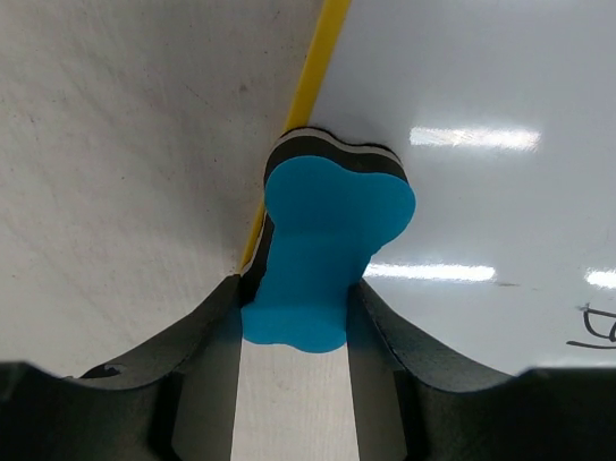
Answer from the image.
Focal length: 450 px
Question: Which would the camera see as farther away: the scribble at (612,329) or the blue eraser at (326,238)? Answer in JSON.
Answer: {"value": "scribble"}

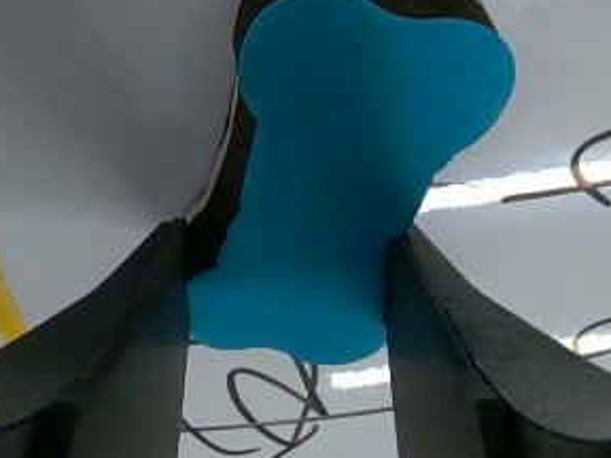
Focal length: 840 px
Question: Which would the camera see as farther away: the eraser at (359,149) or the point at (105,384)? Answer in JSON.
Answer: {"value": "eraser at (359,149)"}

